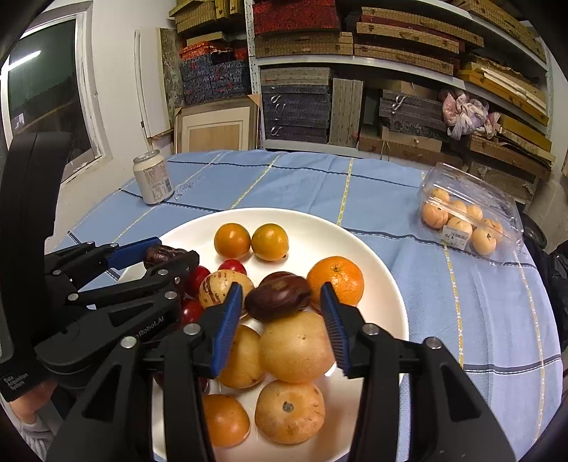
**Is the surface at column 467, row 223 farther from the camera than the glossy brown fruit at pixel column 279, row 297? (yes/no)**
yes

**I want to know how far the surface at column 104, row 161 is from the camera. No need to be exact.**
94 centimetres

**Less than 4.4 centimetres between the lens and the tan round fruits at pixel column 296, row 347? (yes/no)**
no

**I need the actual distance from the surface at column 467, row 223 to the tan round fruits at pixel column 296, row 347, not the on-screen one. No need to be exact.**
28 centimetres

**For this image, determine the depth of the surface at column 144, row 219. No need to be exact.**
32 centimetres

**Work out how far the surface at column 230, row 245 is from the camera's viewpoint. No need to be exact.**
21 centimetres

